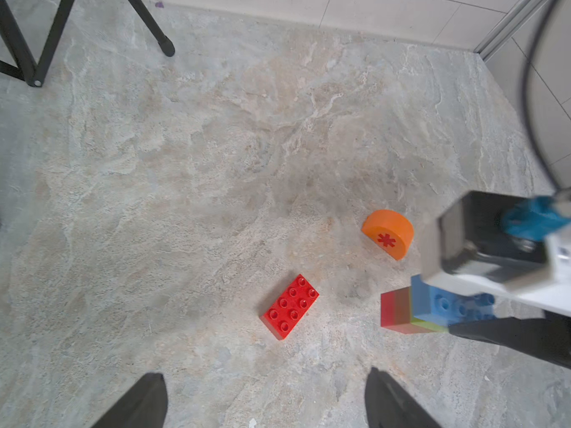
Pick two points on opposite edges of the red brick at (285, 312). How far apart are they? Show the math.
True size ≈ 6.3 cm
Edges: (270, 330), (310, 285)
Size in the image = √((310 - 270)² + (330 - 285)²) = 60 px
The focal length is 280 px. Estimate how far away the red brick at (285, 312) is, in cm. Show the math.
Distance from the camera = focal length × true size / size in the image = 280 × 6.3 / 60 = 29.4 cm
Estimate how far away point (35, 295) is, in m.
0.258
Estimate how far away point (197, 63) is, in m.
0.418
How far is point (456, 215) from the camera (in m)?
0.150
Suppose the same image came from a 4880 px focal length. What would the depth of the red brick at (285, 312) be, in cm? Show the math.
Distance from the camera = focal length × true size / size in the image = 4880 × 6.3 / 60 = 512.4 cm
